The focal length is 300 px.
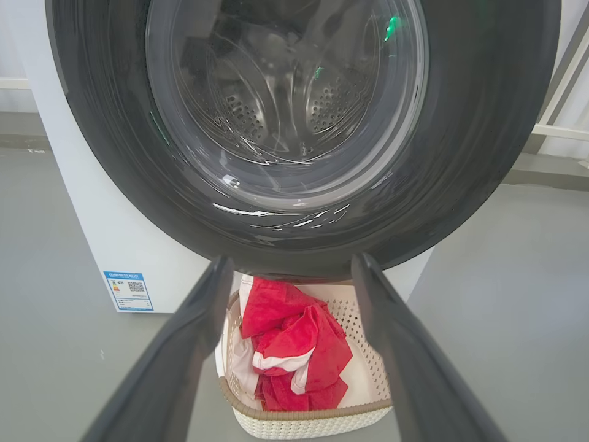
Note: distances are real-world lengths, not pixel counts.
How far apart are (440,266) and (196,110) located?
0.729m

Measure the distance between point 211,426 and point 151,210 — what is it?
0.347 m

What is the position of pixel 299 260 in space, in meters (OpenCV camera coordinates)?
(0.007, 0.054, 0.398)

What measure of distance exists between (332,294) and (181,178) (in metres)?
0.331

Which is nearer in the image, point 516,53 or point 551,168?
point 516,53

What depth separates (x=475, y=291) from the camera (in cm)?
75.0

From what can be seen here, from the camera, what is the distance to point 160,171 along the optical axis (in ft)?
1.247

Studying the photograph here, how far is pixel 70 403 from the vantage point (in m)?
0.466

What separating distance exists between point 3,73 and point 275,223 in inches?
53.13

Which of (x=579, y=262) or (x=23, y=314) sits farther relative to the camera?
(x=579, y=262)

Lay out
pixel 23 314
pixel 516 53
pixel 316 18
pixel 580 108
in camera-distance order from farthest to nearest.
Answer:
pixel 580 108, pixel 23 314, pixel 316 18, pixel 516 53

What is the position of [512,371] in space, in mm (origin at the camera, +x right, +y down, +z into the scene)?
(428, 296, 578)

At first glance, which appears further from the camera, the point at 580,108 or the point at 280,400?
the point at 580,108

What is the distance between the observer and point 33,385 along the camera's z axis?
479mm

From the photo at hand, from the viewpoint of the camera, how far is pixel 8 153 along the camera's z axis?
3.441 ft

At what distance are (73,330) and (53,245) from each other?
28.4 centimetres

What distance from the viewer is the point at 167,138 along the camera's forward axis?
377 mm

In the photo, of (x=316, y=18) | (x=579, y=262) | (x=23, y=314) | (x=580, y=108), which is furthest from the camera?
(x=580, y=108)

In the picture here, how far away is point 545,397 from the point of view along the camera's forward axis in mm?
539

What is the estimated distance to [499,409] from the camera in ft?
1.689

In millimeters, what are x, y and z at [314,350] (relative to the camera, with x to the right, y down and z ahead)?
(28, 180, 416)

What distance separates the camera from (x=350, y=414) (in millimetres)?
367

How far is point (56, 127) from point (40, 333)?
1.395 ft
